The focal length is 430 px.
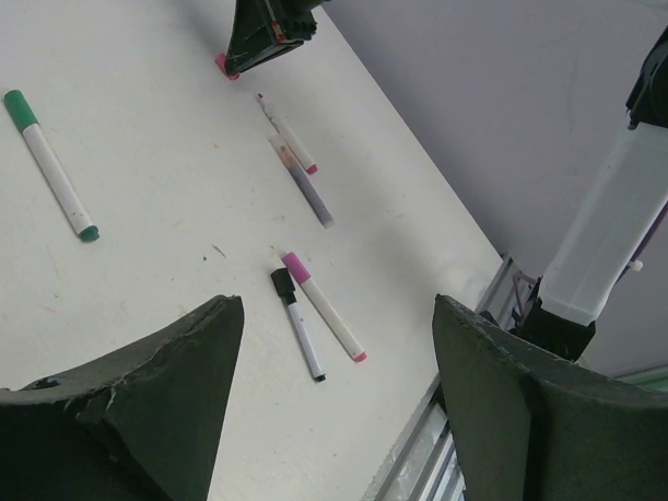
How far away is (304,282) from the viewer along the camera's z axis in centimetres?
40.3

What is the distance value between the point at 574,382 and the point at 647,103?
0.349m

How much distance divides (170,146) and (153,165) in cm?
3.1

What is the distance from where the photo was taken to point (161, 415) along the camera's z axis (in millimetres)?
85

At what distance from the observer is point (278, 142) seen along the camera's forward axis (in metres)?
0.486

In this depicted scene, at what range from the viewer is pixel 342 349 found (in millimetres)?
402

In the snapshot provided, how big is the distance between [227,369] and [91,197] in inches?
9.55

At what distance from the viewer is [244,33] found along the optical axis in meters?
0.449

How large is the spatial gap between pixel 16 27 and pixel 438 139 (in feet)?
1.982

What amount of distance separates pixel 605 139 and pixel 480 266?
260 millimetres

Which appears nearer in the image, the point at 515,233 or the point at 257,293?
the point at 257,293

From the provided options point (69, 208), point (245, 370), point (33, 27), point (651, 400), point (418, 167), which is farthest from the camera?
point (418, 167)

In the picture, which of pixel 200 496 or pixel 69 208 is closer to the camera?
pixel 200 496

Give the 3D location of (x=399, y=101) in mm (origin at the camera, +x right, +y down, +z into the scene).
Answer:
(117, -267, 766)

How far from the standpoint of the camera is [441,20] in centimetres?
68.8

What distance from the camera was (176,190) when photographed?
14.35 inches

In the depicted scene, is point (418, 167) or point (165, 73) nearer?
point (165, 73)

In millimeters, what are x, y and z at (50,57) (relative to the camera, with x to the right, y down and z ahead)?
(-230, -157, 346)

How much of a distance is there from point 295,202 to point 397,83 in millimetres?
417

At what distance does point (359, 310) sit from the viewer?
1.445 feet

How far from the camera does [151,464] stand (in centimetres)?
8.0

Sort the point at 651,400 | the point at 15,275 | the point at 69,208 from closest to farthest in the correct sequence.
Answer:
the point at 651,400
the point at 15,275
the point at 69,208

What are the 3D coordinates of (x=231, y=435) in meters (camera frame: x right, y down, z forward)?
(-0.072, 0.129, 0.297)
